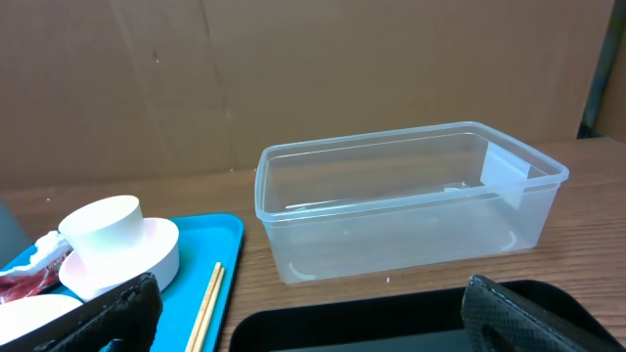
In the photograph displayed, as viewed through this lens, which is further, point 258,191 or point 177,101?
point 177,101

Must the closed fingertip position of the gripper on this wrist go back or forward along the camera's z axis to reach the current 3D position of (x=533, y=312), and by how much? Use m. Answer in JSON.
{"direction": "back", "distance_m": 0.026}

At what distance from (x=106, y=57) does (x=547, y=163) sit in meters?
0.673

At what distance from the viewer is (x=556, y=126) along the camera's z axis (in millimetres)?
607

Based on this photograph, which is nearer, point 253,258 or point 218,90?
point 253,258

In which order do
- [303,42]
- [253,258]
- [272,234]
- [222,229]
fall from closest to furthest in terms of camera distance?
1. [272,234]
2. [253,258]
3. [222,229]
4. [303,42]

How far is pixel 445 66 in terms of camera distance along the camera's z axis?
0.559 meters

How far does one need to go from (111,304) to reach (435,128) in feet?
1.513

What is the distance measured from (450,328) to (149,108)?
58.9 centimetres

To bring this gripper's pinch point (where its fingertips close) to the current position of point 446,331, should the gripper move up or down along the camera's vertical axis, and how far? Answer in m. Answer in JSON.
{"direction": "down", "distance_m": 0.102}

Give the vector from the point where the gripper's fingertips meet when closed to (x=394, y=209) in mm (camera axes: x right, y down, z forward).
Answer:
(82, -1, 211)

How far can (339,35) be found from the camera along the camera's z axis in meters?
0.535

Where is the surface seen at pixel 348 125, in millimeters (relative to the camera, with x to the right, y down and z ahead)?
(74, -94, 607)

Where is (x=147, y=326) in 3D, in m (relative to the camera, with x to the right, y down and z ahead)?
(-0.046, 0.043, 0.089)

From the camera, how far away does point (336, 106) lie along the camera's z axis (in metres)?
0.590

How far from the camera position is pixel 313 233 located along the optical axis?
0.312 metres

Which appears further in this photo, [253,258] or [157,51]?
[157,51]

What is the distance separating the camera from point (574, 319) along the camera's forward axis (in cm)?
23.9

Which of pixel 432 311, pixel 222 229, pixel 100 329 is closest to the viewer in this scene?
pixel 100 329

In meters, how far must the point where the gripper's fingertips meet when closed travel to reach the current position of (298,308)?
0.190

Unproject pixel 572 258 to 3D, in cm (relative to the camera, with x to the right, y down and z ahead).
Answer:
(28.4, 9.1, 34.0)

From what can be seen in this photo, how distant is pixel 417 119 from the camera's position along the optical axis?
1.975 feet

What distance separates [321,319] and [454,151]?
33.1 cm

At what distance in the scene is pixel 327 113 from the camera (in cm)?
59.7

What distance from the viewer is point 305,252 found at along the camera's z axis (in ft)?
1.068

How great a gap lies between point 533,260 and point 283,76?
1.492 feet

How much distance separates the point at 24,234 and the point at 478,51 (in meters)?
0.778
